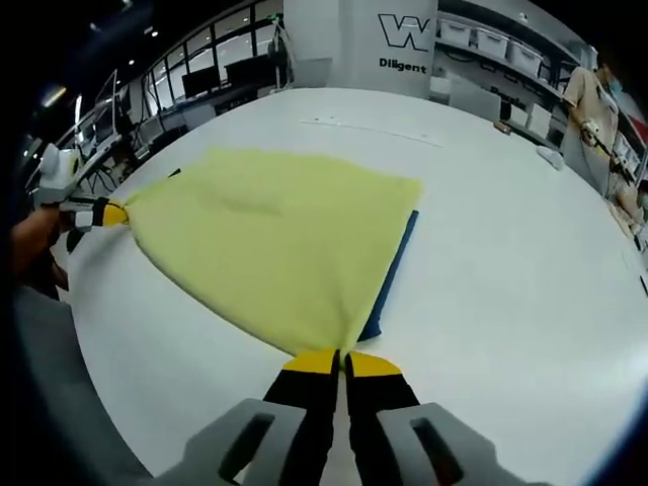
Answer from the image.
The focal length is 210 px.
Checking the point at (221, 299) against the point at (334, 213), the farther from the camera turns out to be the point at (334, 213).
Behind the point at (378, 146), at a greater camera distance, sits the point at (499, 146), by 9 centimeters.
The point at (474, 387) sits 10 centimeters from the camera.
The point at (282, 346) sits 12 centimeters from the camera.
The actual distance between the point at (378, 146) and the point at (334, 213) is close to 20 centimeters.
The depth of the point at (431, 318) is 14 centimeters.
